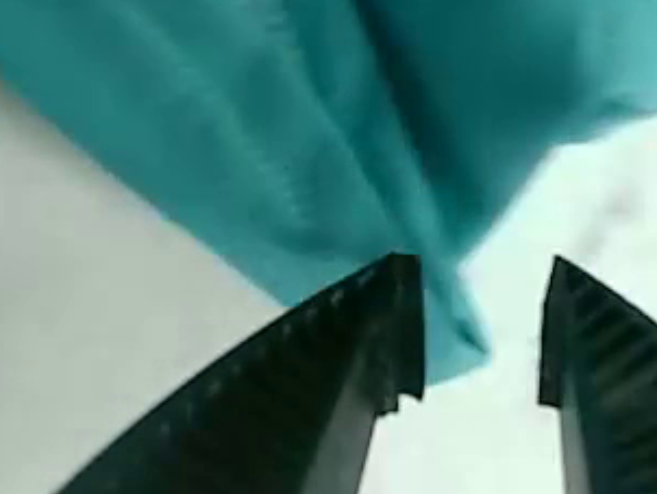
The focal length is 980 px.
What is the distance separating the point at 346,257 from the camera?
146 mm

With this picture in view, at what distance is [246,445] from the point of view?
100 millimetres

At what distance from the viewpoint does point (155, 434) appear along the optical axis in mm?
102

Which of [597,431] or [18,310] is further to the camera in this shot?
[18,310]

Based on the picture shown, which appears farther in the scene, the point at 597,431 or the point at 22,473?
the point at 22,473

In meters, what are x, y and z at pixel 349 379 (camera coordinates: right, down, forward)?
(0.002, 0.015, 0.111)

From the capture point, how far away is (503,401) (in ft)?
0.51

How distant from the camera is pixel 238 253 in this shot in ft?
0.48

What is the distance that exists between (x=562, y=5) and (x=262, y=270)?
0.06 m

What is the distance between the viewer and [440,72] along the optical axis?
5.56 inches

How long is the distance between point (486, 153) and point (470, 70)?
0.042 ft

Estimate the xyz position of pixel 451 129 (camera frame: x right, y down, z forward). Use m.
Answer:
(0.018, -0.017, 0.144)

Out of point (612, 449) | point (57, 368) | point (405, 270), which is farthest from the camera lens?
point (57, 368)

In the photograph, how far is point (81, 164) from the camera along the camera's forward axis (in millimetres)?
147

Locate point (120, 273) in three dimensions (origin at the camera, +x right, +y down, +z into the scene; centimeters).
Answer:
(-3.0, 0.4, 15.1)

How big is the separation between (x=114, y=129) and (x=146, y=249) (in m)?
0.02

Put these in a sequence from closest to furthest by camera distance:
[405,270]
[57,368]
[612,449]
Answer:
[612,449]
[405,270]
[57,368]

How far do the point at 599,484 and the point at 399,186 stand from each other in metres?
0.07

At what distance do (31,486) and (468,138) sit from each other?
0.08m

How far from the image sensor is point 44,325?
6.01 inches

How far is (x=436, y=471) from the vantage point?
15.7 cm

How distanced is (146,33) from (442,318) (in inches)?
2.33

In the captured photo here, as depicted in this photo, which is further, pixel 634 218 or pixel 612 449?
pixel 634 218
